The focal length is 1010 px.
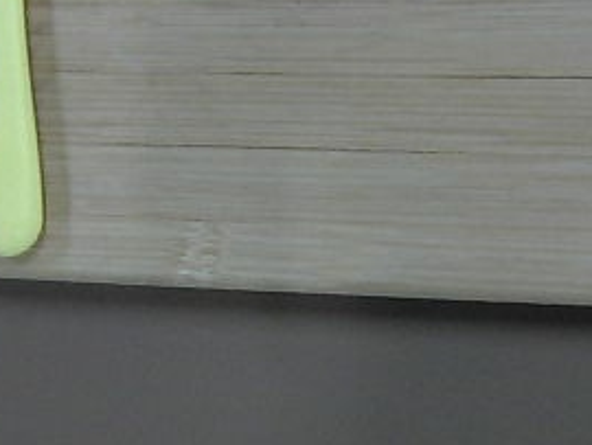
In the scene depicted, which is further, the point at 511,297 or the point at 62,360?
the point at 62,360

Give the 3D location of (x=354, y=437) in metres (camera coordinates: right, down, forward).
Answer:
(0.017, 0.065, 0.306)

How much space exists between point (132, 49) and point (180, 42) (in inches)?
0.63

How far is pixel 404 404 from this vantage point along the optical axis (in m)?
0.302

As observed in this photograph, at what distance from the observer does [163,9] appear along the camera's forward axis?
32.6 centimetres

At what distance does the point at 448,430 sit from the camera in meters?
0.297

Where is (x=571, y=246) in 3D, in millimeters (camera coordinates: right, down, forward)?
(76, 7, 275)

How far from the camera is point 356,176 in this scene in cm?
29.9

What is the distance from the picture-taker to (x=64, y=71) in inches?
13.16

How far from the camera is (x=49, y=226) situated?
1.081ft

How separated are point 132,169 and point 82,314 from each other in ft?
0.173

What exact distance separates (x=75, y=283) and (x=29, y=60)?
72 millimetres

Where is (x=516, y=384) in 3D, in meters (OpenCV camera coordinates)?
(0.064, 0.048, 0.291)

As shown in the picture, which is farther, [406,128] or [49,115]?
[49,115]

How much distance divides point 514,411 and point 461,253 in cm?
5.0

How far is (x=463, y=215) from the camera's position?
287mm

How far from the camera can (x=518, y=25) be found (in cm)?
28.7

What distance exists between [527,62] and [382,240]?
6.6 centimetres

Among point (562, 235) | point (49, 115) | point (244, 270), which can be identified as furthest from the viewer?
point (49, 115)

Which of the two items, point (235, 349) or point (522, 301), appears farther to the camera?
point (235, 349)

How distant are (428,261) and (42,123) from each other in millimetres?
131

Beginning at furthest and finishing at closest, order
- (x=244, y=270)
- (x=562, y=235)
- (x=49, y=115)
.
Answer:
(x=49, y=115) > (x=244, y=270) > (x=562, y=235)

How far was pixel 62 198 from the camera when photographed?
1.080ft
